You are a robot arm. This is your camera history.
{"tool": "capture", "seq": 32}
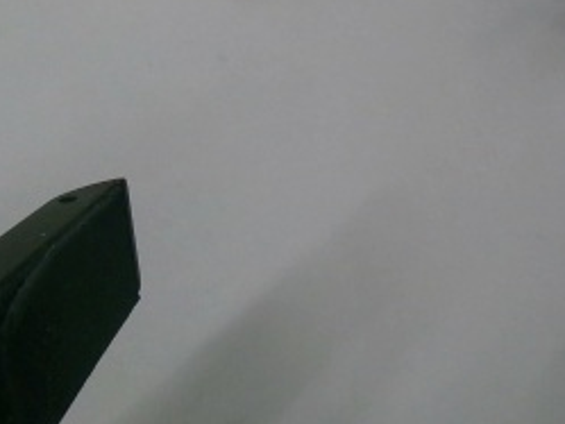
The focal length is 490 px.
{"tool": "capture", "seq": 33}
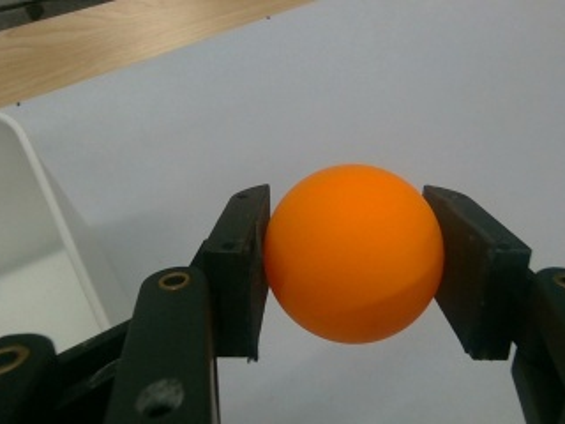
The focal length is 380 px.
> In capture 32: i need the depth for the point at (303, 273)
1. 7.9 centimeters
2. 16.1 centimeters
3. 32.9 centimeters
2
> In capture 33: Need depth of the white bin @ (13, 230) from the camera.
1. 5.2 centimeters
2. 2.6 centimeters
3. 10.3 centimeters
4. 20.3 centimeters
4
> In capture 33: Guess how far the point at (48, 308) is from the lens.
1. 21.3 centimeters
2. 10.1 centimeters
1
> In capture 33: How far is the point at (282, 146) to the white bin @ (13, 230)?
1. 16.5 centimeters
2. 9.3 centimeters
1
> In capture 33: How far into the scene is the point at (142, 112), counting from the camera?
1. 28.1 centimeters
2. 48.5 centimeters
1
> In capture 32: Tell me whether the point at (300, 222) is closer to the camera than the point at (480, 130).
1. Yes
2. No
1
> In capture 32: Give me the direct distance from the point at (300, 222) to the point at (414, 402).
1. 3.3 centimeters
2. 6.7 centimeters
2
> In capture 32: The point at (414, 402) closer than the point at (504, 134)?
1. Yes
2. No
1
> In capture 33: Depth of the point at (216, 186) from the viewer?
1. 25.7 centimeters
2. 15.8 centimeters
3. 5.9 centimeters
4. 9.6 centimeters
1
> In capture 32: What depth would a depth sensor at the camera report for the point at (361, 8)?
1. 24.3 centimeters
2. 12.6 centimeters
1
